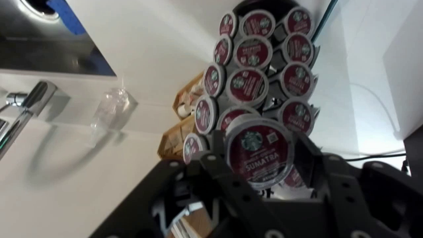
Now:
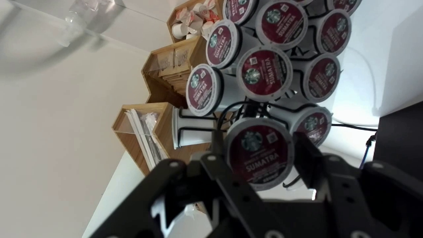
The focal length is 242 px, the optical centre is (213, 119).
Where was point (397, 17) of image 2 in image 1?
[365, 49]
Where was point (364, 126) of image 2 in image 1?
[391, 153]
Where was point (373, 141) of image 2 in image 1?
[407, 166]
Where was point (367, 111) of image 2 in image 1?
[389, 137]
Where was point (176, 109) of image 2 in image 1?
hidden
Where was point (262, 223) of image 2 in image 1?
on the gripper
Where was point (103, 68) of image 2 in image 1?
[126, 159]
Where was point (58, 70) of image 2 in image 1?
[88, 169]
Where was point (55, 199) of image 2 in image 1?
out of view
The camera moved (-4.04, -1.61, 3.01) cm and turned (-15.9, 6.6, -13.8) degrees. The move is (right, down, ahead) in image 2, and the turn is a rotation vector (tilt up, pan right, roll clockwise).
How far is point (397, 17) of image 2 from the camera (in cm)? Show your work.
In image 1: (365, 49)
Lens distortion: small
Without the rotation = (365, 49) rotated by (15.9, -6.6, 13.8) degrees = (362, 15)
Disparity in x = 362 − 397 = -35 px
Pixels from centre = 362 − 213 = 149 px
Depth = (focal length × move right − pixels from centre × move ahead) / disparity = (242 × (-4.04) − 149 × 3.01) / (-35) = (-977.68 − 448.49) / (-35) = -1426.17 / (-35) = 40.7 cm
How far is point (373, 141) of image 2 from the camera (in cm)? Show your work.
In image 1: (407, 166)
Lens distortion: small
Without the rotation = (407, 166) rotated by (15.9, -6.6, 13.8) degrees = (352, 135)
Disparity in x = 352 − 373 = -21 px
Pixels from centre = 352 − 213 = 139 px
Depth = (focal length × move right − pixels from centre × move ahead) / disparity = (242 × (-4.04) − 139 × 3.01) / (-21) = (-977.68 − 418.39) / (-21) = -1396.07 / (-21) = 66.5 cm
